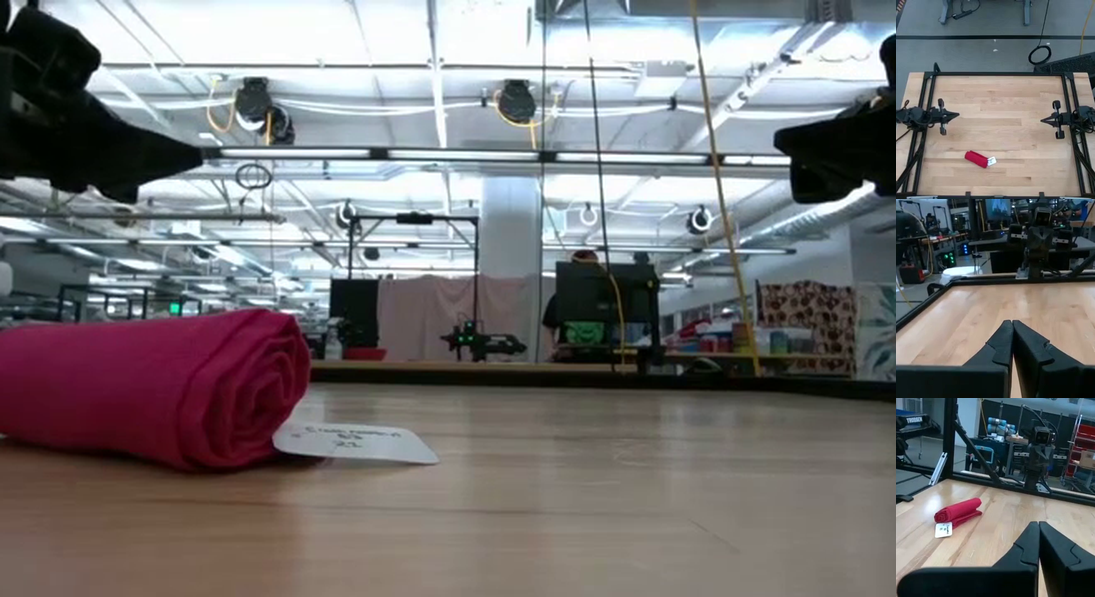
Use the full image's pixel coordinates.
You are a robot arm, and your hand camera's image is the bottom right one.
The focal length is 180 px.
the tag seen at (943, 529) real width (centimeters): 3.4
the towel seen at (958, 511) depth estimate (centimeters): 42.4
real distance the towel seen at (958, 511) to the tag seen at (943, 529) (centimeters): 6.2
